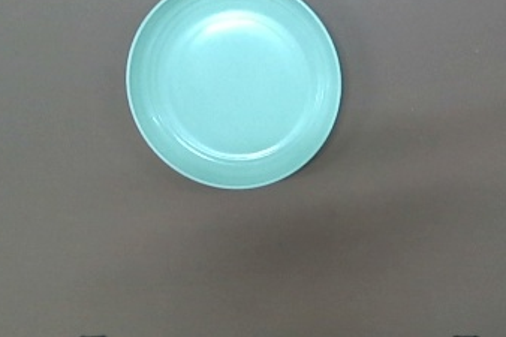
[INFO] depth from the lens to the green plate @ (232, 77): 54.9 centimetres
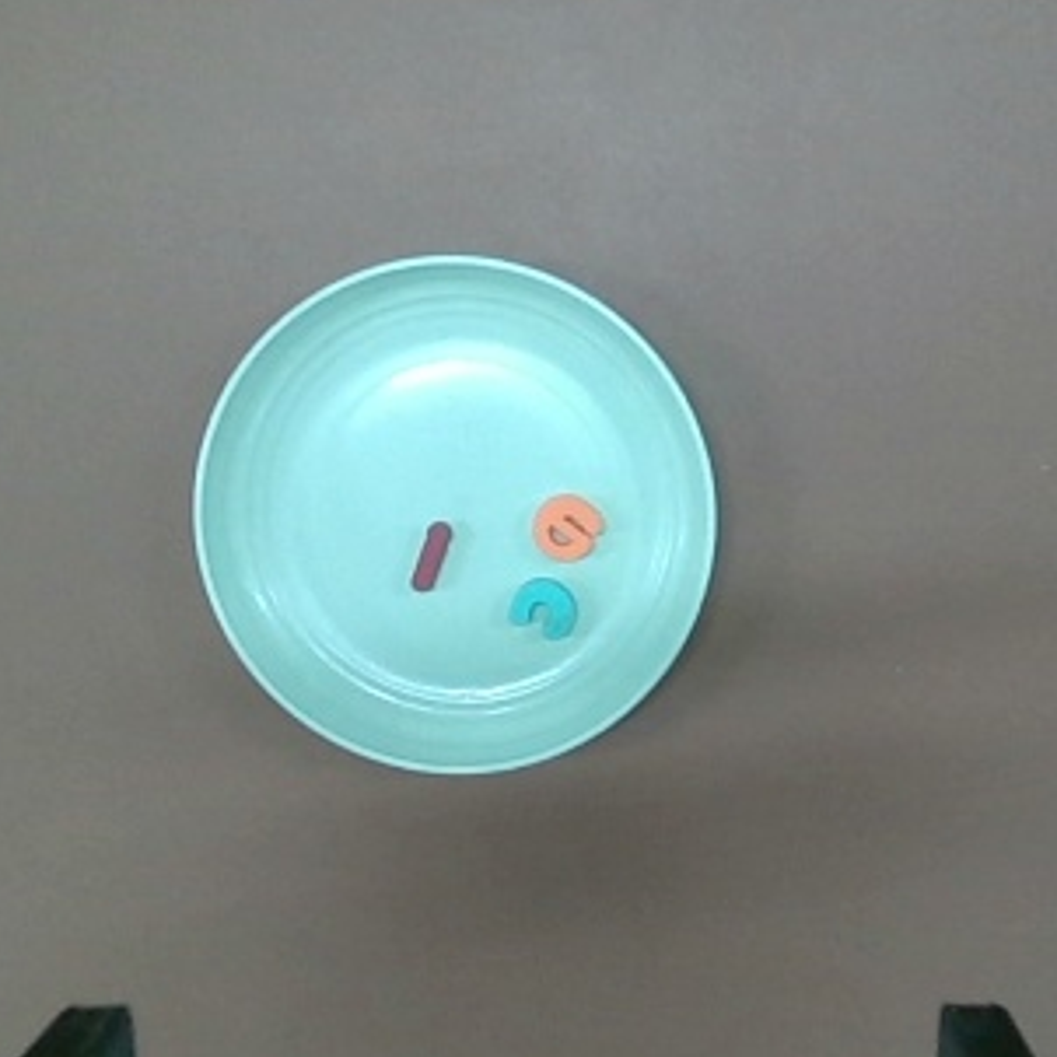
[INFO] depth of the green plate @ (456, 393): 52.5 centimetres
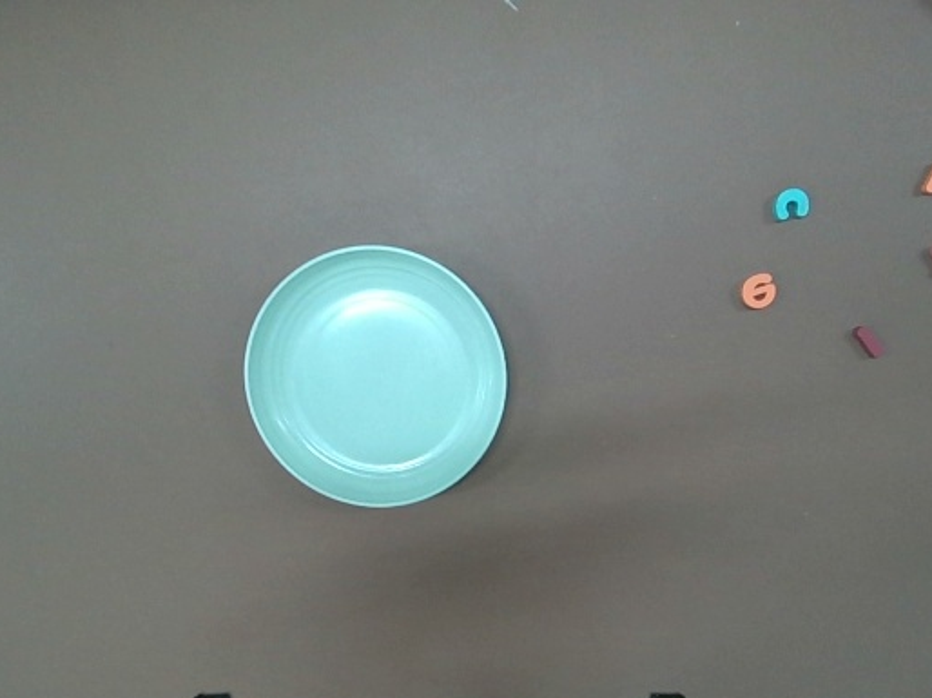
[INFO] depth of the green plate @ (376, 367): 54.4 centimetres
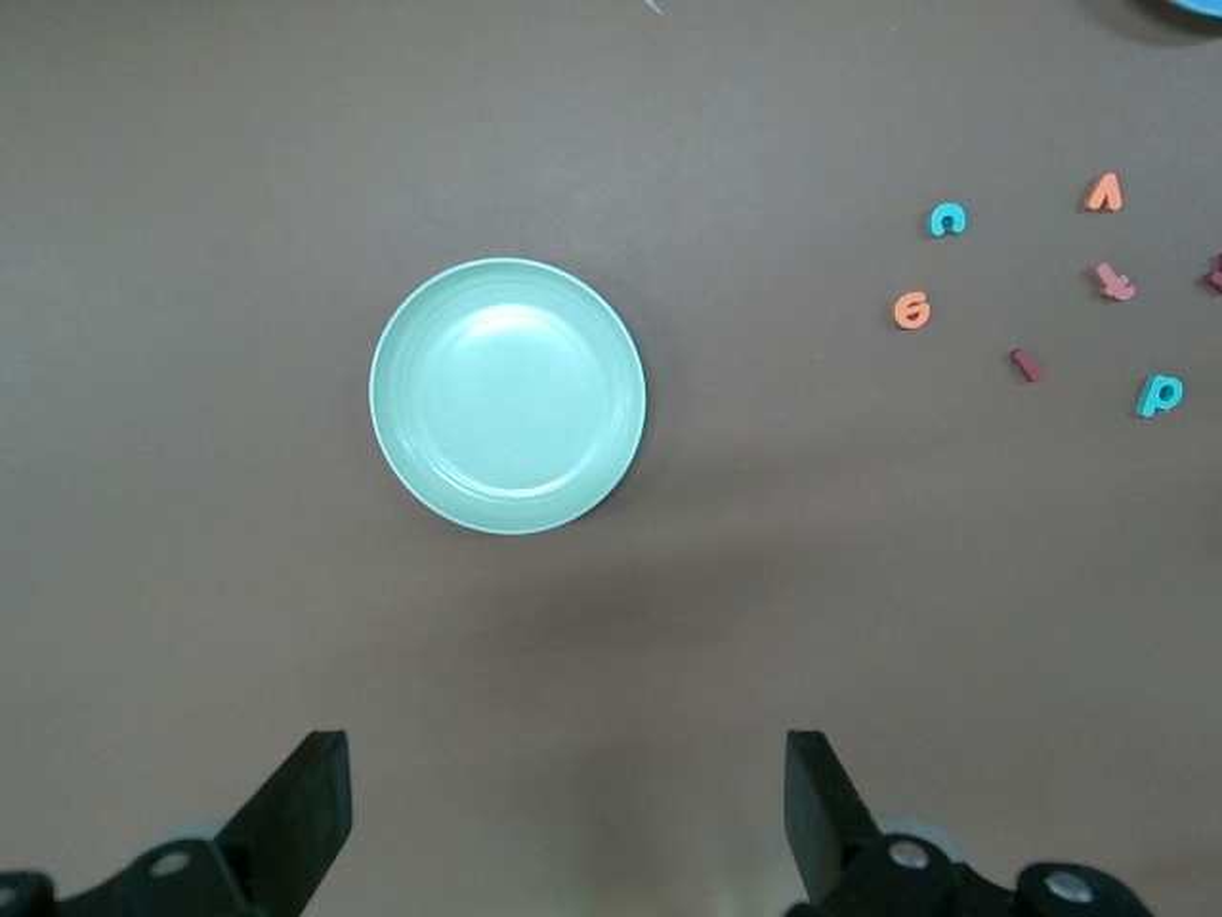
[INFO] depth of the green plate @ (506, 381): 54.3 centimetres
